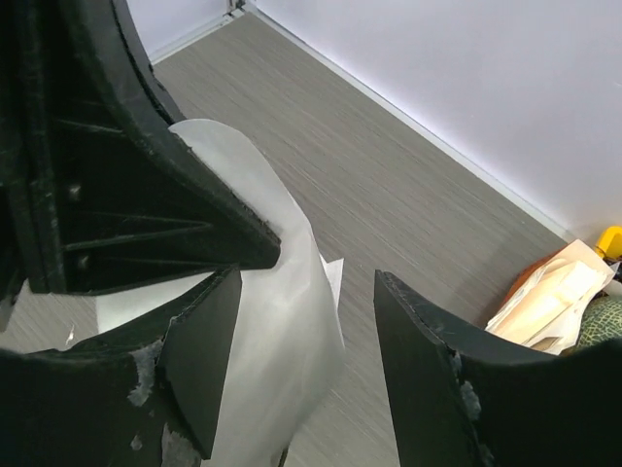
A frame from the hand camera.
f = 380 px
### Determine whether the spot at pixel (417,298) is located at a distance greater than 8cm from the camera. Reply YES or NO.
YES

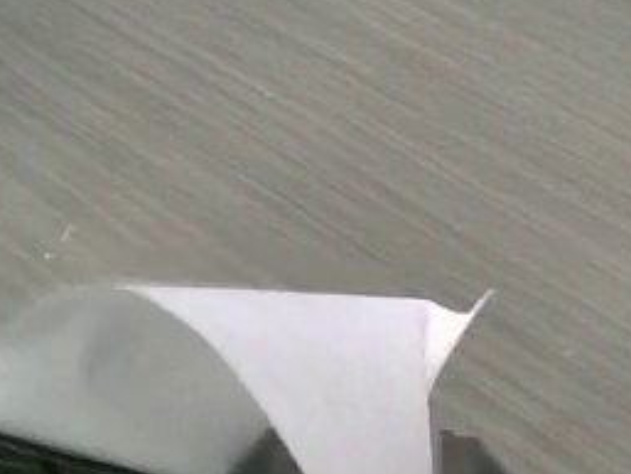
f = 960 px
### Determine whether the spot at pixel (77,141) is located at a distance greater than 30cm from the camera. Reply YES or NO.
YES

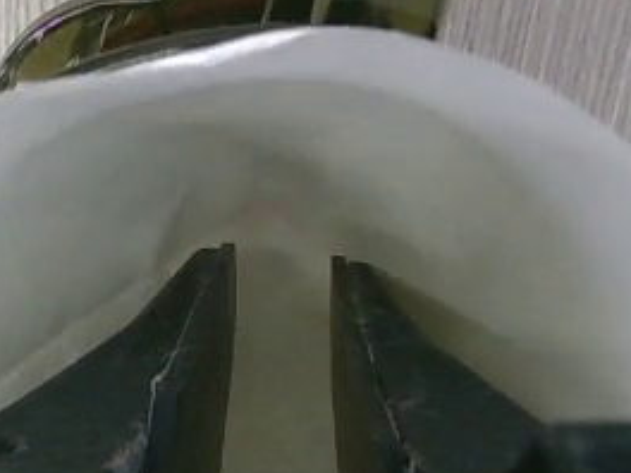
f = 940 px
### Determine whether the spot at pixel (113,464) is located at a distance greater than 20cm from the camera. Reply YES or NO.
NO

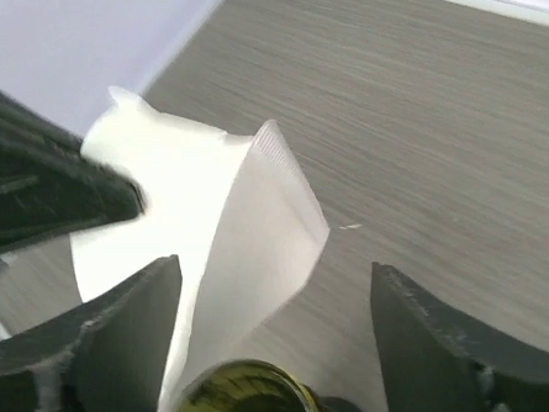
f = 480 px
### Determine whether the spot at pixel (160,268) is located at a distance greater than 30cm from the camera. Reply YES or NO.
NO

